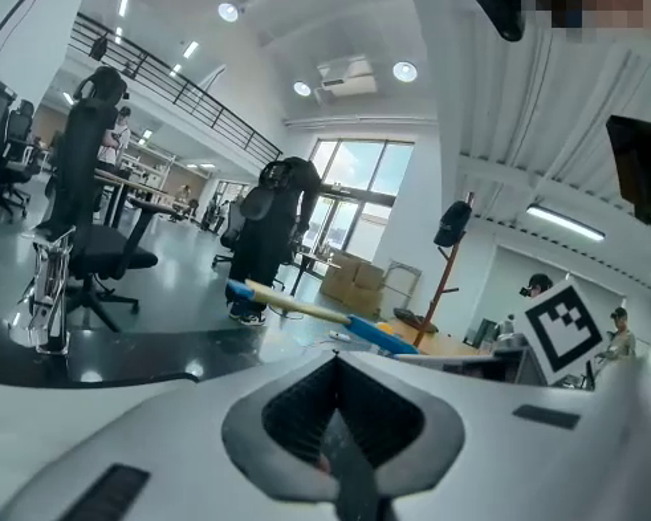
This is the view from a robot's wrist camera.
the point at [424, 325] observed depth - 39in
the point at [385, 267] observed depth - 170in
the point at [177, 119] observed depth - 152in
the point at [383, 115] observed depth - 167in
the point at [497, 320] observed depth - 122in
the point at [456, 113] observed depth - 54in
